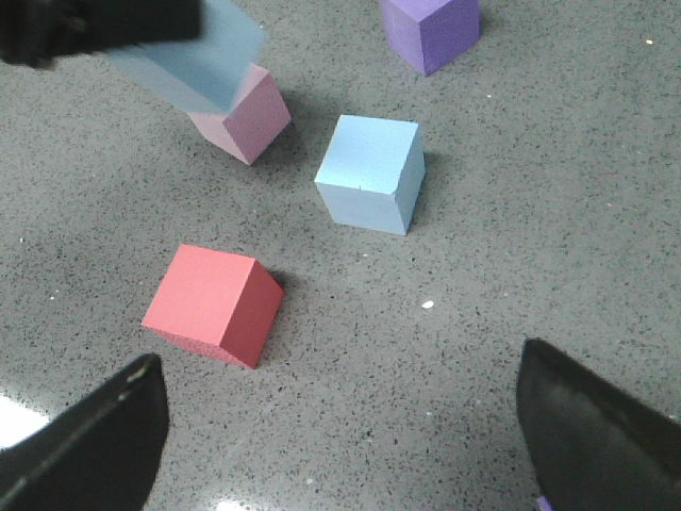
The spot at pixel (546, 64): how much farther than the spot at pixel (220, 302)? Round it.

About 10 cm.

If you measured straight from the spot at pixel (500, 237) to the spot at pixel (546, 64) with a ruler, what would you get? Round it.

Roughly 17 cm in a straight line.

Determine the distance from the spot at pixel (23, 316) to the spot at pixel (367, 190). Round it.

~32 cm

